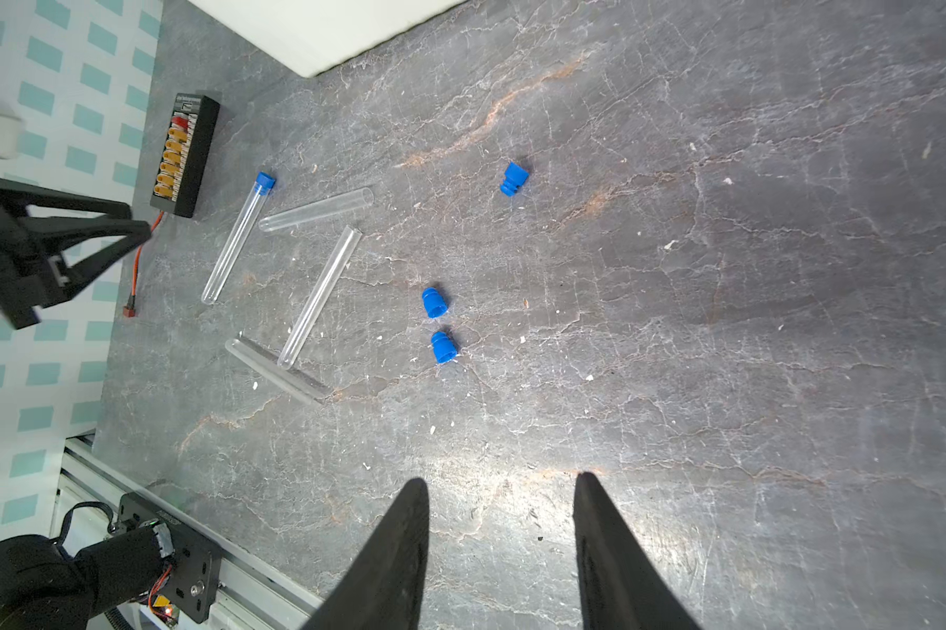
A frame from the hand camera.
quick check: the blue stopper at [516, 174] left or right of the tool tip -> Right
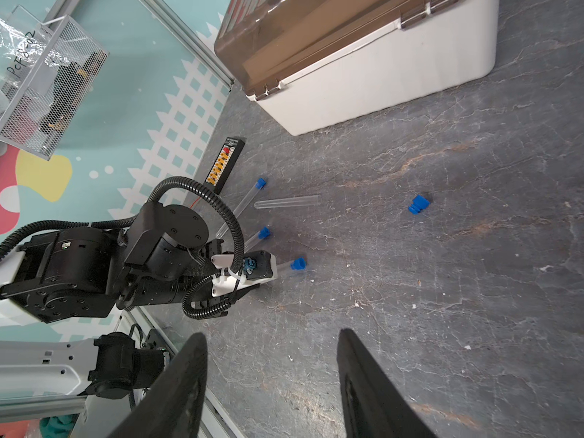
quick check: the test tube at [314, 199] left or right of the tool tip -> Right
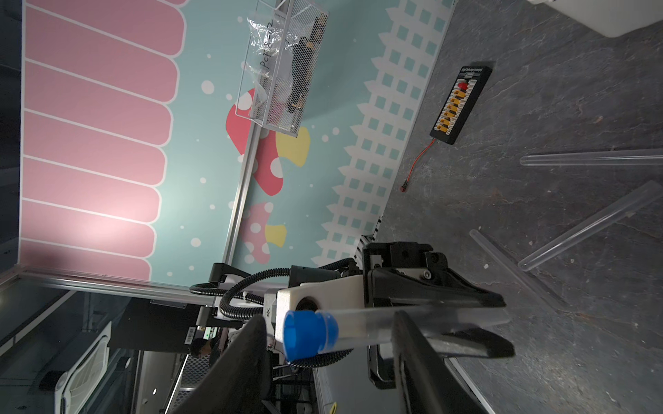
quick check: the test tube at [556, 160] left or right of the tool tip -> Right
